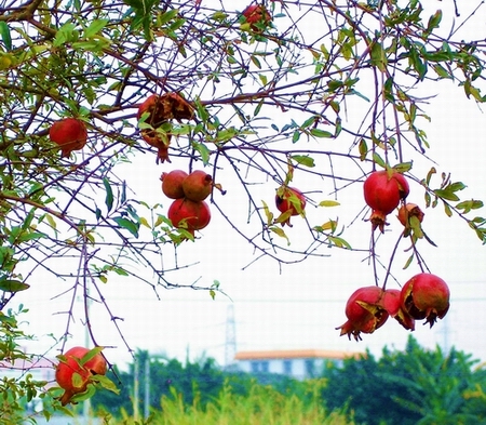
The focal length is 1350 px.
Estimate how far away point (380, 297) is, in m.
1.828
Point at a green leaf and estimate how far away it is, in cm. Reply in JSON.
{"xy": [108, 194], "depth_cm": 216.4}
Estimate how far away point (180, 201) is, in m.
2.236
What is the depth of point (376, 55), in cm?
200.5
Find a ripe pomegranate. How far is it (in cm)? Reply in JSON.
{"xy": [78, 372], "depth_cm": 199.6}
